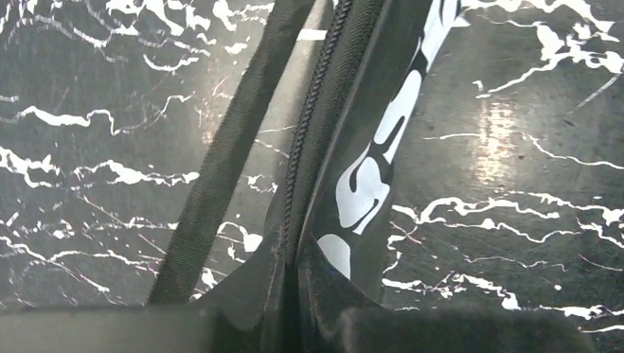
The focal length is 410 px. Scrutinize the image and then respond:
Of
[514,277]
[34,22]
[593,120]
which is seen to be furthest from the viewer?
[34,22]

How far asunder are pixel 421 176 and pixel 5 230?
33.6 cm

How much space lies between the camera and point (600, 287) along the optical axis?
25.7cm

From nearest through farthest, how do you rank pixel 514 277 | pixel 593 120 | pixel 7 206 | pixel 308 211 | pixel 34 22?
pixel 308 211 < pixel 593 120 < pixel 514 277 < pixel 34 22 < pixel 7 206

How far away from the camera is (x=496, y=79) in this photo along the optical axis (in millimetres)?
247

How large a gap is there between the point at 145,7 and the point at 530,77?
0.249 meters

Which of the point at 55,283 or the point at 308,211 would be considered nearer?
the point at 308,211

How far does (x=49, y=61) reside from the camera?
0.295 m

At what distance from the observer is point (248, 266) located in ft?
0.332

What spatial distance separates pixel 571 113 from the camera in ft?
0.798

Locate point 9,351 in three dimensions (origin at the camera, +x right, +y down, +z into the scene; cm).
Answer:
(-2.3, 1.3, 3.0)

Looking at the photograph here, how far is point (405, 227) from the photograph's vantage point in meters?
0.272

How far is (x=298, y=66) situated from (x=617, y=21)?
0.591 ft

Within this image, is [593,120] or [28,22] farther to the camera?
[28,22]

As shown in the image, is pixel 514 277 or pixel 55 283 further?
pixel 55 283

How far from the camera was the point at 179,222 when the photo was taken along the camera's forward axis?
300 mm

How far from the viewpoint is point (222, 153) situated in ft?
0.933

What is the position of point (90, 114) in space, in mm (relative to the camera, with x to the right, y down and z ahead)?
(-163, -46, 297)

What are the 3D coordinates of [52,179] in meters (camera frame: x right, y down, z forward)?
(-0.203, 0.002, 0.312)

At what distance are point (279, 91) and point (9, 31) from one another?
0.211 meters

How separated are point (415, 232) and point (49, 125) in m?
0.280

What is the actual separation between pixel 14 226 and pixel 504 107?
1.242ft

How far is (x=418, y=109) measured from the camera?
257 millimetres
